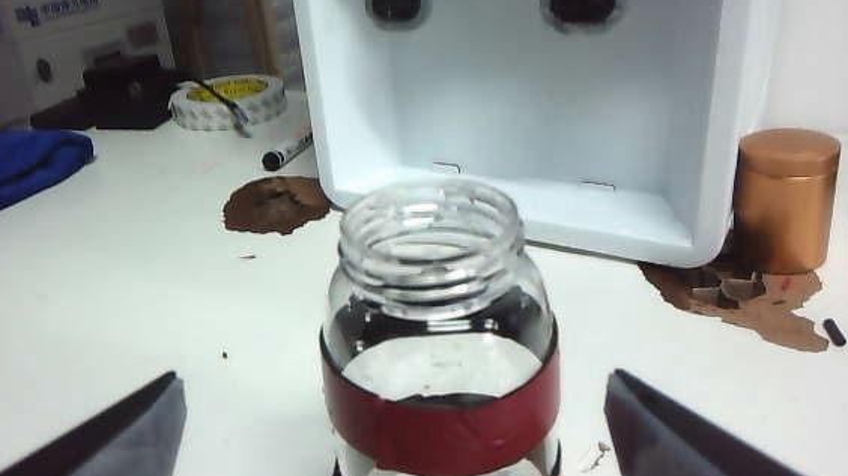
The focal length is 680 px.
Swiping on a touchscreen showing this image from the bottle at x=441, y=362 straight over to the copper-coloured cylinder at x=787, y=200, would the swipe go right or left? Right.
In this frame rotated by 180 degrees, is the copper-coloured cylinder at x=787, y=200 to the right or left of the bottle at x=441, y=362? Left.
